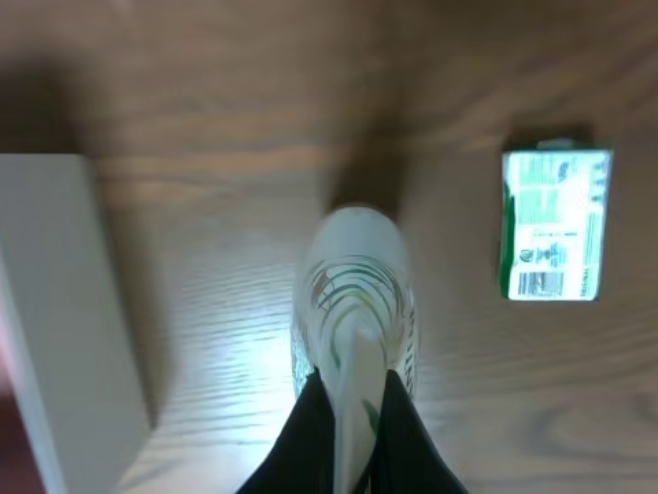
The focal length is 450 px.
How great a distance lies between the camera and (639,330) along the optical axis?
0.28m

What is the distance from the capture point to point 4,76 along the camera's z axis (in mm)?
273

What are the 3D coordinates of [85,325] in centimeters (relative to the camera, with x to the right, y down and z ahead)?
(-13.6, 4.4, 25.6)

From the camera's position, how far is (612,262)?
10.70 inches

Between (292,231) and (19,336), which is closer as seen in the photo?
(19,336)

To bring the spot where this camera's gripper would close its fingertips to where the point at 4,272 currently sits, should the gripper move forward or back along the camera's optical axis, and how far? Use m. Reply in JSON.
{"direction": "forward", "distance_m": 0.110}

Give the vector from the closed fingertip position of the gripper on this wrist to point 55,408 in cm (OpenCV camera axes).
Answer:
(-13.8, 4.4, 12.8)

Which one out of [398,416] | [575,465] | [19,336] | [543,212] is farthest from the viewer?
[575,465]

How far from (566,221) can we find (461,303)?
8.1 centimetres

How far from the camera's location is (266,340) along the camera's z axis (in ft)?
0.97

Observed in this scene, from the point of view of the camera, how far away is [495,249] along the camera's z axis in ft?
0.90

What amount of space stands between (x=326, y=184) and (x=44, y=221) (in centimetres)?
15.2

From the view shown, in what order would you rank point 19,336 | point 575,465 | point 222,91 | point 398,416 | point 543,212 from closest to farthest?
point 398,416 < point 19,336 < point 543,212 < point 222,91 < point 575,465

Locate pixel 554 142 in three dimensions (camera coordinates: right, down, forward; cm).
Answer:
(13.6, -6.3, 26.0)

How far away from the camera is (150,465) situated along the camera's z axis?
1.048 feet

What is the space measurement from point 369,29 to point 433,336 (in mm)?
193

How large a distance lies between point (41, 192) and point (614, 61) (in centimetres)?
32.6

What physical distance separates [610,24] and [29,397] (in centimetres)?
36.1

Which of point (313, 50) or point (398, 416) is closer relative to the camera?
point (398, 416)

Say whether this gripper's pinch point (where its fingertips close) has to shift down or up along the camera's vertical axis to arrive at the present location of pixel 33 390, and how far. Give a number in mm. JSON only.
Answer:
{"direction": "down", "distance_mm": 32}

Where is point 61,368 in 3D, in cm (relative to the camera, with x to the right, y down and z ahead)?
(-13.5, 6.1, 23.1)

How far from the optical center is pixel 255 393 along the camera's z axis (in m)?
0.30

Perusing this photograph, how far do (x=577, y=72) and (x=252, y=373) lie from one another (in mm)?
276

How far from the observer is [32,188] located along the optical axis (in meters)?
0.23

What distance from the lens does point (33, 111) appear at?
27.6cm

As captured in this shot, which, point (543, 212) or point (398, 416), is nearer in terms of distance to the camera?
point (398, 416)

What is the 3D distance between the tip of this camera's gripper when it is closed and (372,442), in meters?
0.02
